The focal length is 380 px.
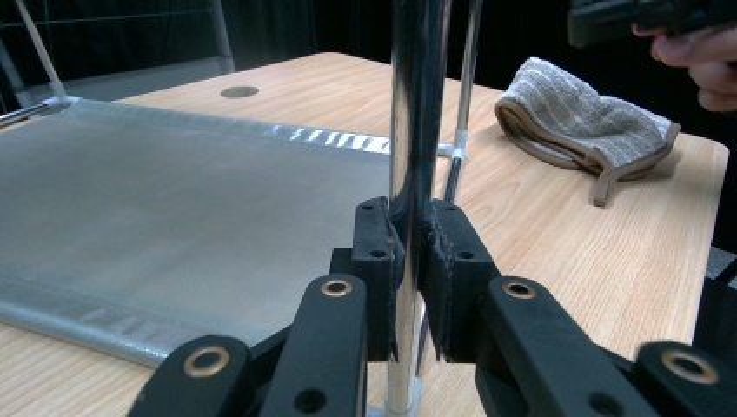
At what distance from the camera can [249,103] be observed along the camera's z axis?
47.3 centimetres

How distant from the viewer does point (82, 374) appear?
0.571ft

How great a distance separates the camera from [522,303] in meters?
0.07

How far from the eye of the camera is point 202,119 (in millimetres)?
418

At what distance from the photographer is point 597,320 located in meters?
0.20

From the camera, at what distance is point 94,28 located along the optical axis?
152.0 cm

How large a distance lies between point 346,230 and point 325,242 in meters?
0.02

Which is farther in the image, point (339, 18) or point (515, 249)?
point (339, 18)

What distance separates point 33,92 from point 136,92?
324 millimetres

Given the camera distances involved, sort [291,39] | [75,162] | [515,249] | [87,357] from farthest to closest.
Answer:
[291,39]
[75,162]
[515,249]
[87,357]

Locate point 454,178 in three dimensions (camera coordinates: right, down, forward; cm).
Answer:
(7.3, -2.7, 32.5)

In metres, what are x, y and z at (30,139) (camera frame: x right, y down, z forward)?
(-0.340, -0.070, 0.375)

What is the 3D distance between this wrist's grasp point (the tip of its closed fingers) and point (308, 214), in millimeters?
179

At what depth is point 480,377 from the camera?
75 mm

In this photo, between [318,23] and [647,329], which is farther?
[318,23]

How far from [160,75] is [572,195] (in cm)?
172.3

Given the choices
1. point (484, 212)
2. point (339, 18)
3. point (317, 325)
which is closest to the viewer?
point (317, 325)

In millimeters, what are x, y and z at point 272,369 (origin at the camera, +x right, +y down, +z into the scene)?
(-17, 28, 67)

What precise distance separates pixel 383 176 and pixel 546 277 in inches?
6.08

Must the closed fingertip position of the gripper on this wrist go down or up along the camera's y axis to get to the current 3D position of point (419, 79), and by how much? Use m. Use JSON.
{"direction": "up", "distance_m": 0.028}

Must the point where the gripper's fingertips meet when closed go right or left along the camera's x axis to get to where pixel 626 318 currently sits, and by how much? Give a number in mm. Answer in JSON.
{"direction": "right", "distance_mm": 131}

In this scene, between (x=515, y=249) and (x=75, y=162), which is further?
(x=75, y=162)

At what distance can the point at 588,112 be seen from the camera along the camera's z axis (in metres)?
0.34

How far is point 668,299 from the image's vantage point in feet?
0.71

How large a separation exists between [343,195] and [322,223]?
0.129 feet

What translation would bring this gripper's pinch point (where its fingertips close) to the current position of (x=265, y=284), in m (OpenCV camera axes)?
(-0.072, 0.042, 0.111)

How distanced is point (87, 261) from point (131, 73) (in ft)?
5.31
